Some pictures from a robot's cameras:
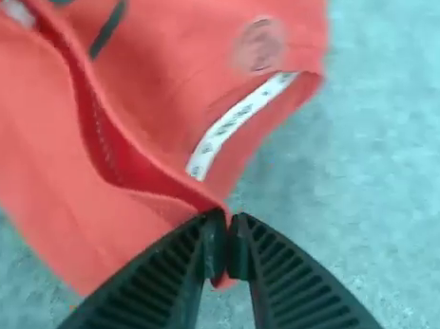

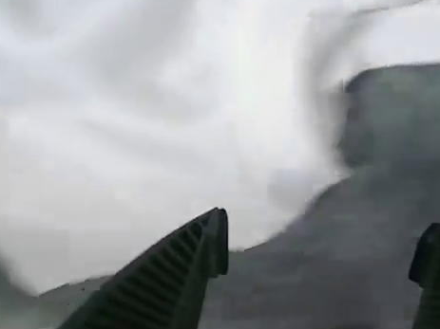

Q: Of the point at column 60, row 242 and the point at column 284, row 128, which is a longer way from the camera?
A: the point at column 60, row 242
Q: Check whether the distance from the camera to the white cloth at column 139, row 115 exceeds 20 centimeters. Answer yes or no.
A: no
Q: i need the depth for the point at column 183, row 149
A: roughly 17.1 centimeters
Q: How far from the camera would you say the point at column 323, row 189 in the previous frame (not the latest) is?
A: roughly 26.3 centimeters
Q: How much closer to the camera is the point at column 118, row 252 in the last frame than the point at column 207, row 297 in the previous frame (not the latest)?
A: 3.4 centimeters
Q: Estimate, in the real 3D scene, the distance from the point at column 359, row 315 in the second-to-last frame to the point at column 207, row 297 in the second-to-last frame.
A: roughly 15.8 centimeters
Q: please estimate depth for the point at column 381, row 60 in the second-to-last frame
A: roughly 27.5 centimeters
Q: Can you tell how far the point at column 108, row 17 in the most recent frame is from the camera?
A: roughly 14.9 centimeters
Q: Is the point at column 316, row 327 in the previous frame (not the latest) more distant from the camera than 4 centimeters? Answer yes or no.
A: yes
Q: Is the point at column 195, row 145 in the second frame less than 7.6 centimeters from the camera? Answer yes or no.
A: no
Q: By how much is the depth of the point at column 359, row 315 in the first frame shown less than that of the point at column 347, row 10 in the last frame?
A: 4.6 centimeters
